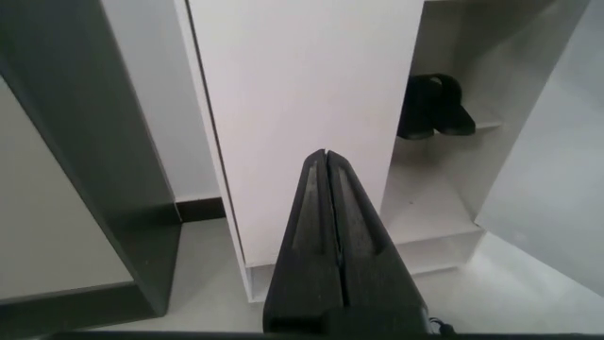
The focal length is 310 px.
What depth does the camera see the black slippers located at (434,107) at? Reply in plain English.
From the viewpoint of this photo, the black slippers located at (434,107) is 22.4 inches away.
Which is closer to the camera if you compare point (441,147) and point (22,101)? Reply in plain English.
Comparing point (441,147) and point (22,101), the smaller distance from the camera belongs to point (22,101).
camera to point (229,292) distance pls
Reply in plain English.
Measured from the camera, point (229,292) is 27.1 inches away.
Of point (575,278) and point (462,273), which has the smaller depth? Reply in plain English.
Checking point (575,278) against point (462,273), the one with less depth is point (575,278).
So which is further, point (134,212) or point (580,127)? Reply in plain English.
In terms of distance to the camera, between point (134,212) and point (580,127) the larger belongs to point (134,212).
Kindly provide the distance between point (134,212) and the black slippers located at (434,107). Reply in plain English.
Measured point to point, point (134,212) and the black slippers located at (434,107) are 22.9 inches apart.
